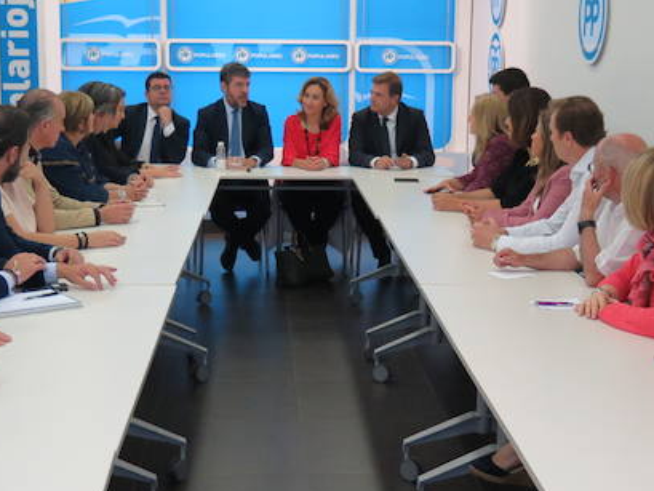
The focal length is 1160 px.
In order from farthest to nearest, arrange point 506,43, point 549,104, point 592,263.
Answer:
point 506,43, point 549,104, point 592,263

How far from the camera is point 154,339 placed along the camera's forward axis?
3.45 meters

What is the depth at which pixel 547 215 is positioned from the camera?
5281 mm

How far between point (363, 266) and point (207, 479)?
4.10m

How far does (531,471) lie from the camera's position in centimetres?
249

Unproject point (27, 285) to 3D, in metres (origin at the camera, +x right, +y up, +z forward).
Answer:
(-1.10, -0.15, 4.24)

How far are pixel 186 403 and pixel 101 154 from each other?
2.45 m

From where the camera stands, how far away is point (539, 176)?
5.59 m

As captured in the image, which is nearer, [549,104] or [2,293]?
[2,293]

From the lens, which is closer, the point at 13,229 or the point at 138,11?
the point at 13,229

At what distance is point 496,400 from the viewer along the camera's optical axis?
9.68ft

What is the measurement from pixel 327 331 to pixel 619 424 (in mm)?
3840

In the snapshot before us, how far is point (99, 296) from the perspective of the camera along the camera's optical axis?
404 cm

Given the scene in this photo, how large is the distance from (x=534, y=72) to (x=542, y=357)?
5964 mm

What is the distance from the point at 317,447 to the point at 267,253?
12.3 ft

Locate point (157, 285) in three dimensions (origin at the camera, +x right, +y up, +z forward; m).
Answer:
(-0.62, -0.15, 4.24)

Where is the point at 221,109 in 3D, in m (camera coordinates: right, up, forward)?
(-0.76, 0.97, 8.28)

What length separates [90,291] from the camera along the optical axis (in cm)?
412

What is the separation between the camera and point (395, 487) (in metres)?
4.35

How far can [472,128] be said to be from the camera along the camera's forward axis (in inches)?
277

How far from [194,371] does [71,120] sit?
1695 mm

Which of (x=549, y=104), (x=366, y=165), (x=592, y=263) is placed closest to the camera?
(x=592, y=263)

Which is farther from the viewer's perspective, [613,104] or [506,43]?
[506,43]
